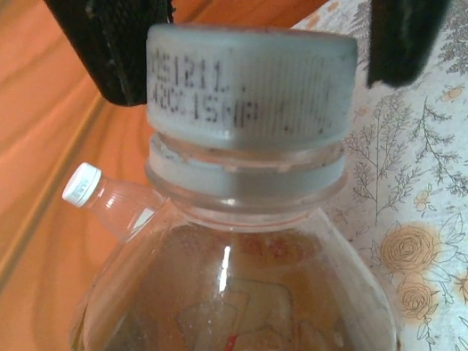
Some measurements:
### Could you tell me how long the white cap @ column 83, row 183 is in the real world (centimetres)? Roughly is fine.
4 cm

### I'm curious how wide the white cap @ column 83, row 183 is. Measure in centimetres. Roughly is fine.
2 cm

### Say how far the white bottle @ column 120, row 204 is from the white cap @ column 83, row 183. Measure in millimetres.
39 mm

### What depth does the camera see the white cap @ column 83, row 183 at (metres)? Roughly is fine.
0.31 m

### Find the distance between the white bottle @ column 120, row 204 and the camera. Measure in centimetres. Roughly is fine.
33 cm

